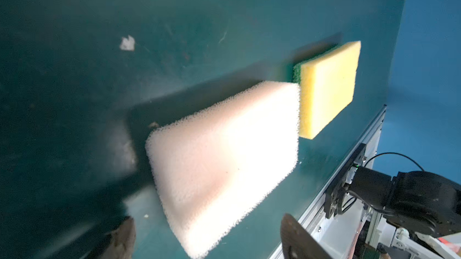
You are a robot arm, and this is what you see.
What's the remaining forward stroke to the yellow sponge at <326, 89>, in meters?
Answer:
0.105 m.
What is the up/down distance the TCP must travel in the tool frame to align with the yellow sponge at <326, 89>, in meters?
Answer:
Up: 0.027 m.
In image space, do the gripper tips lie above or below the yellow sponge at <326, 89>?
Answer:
Below.
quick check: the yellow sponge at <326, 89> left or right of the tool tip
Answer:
Right.
